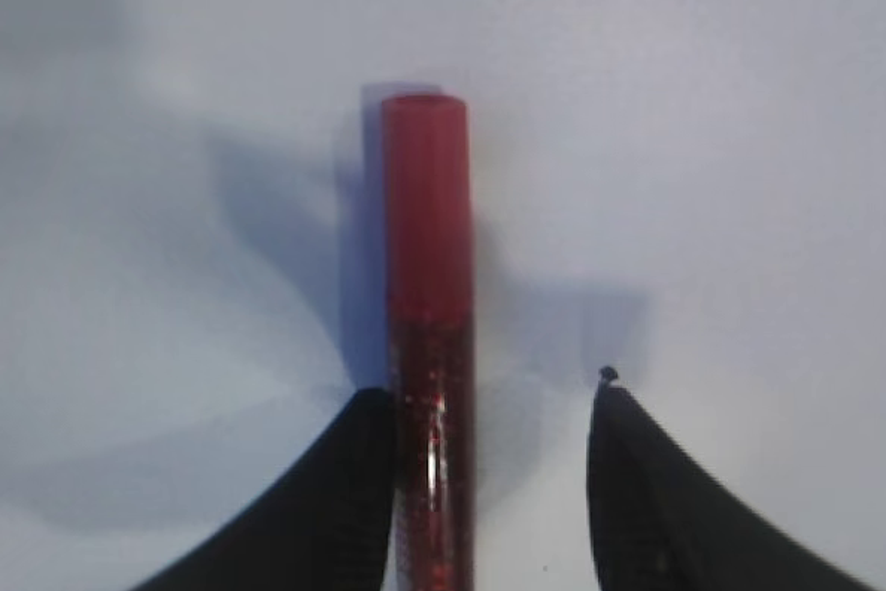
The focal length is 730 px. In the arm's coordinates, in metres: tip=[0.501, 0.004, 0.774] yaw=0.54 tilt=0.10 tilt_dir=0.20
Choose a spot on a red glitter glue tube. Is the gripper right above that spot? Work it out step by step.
Red glitter glue tube: pixel (425, 124)
Going straight down, the gripper lands at: (486, 405)
Error right in the picture ≈ -0.010 m
Error up in the picture ≈ 0.053 m
Picture right, in the arm's axes = (cos(yaw), sin(yaw)) = (cos(0.54), sin(0.54)) = (0.858, 0.514)
Picture up, in the arm's axes = (-sin(yaw), cos(yaw)) = (-0.514, 0.858)
Move = error right × picture right + error up × picture up = -0.010 × (0.858, 0.514) + 0.053 × (-0.514, 0.858) = (-0.036, 0.040) m
New position = tip + move = (0.501, 0.004) + (-0.036, 0.040) = (0.465, 0.044) m
Distance to move = √((-0.036)² + 0.040²) = 0.054 m
Lined up (within 0.02 m)? 0.054 ≥ 0.02, so no
